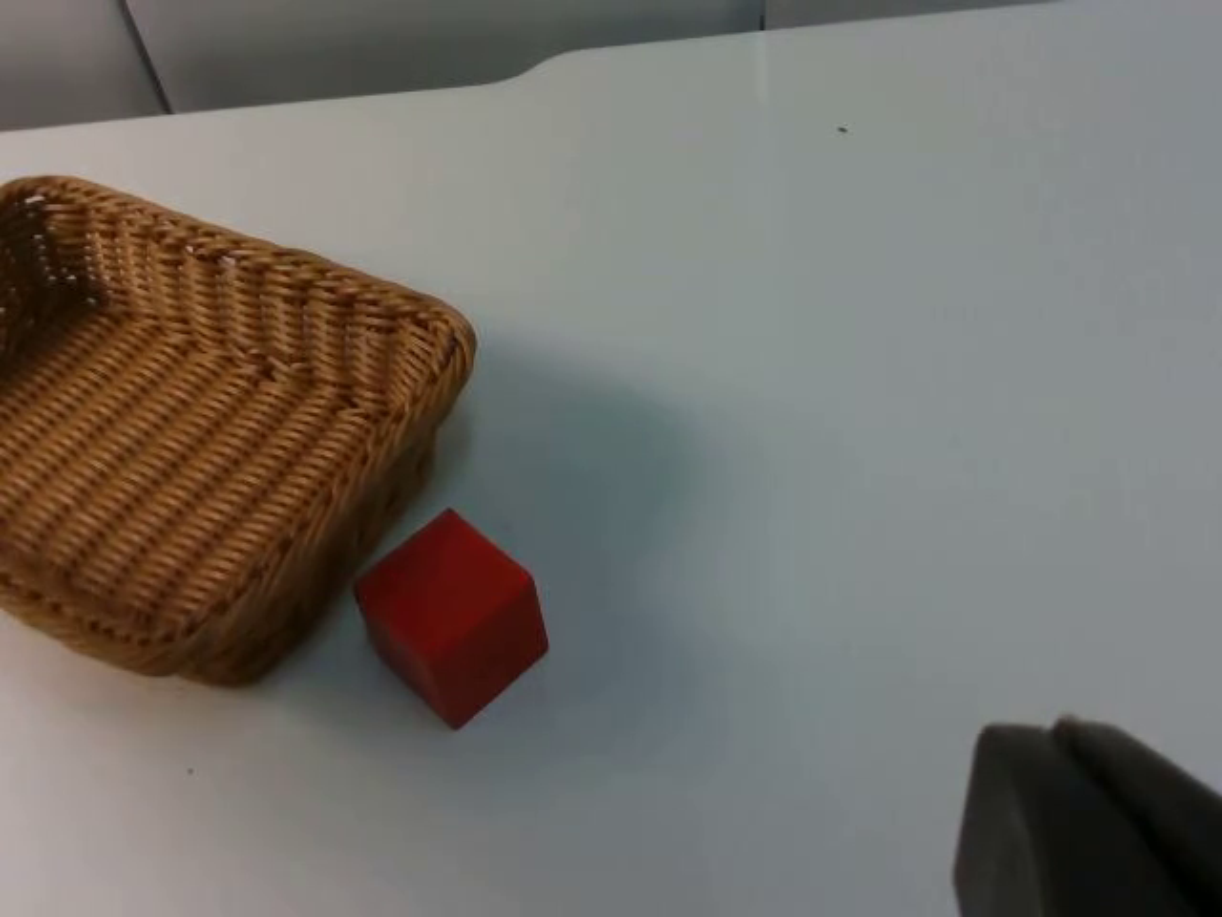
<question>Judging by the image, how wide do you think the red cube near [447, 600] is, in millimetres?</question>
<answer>62 mm</answer>
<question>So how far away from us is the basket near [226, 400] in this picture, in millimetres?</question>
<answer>560 mm</answer>
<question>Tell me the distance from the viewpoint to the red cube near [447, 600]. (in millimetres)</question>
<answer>414 mm</answer>
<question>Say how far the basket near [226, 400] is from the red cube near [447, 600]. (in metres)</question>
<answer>0.210 m</answer>
